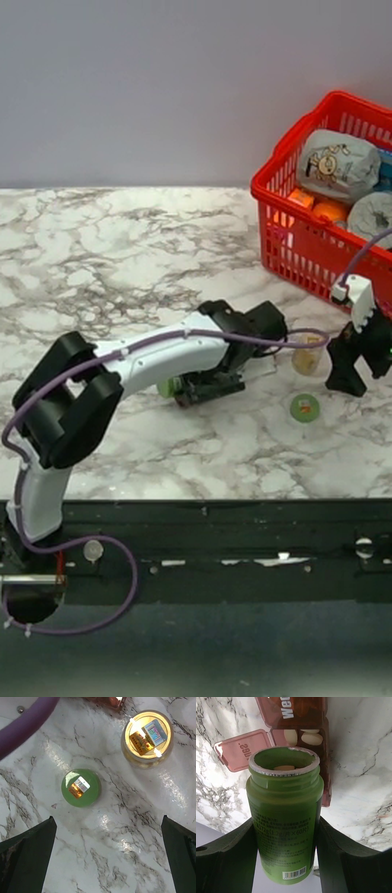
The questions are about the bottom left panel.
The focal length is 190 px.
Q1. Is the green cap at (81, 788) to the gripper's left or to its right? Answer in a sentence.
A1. Horizontally, the green cap at (81, 788) is offset from the gripper to the left.

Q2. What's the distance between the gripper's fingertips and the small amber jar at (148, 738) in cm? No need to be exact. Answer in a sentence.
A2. The distance from the fingertips to the small amber jar at (148, 738) is 7 cm.

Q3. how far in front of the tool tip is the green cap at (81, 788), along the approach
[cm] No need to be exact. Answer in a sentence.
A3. Projected onto the approach axis, the distance from the fingertips to the green cap at (81, 788) comes to 8 cm.

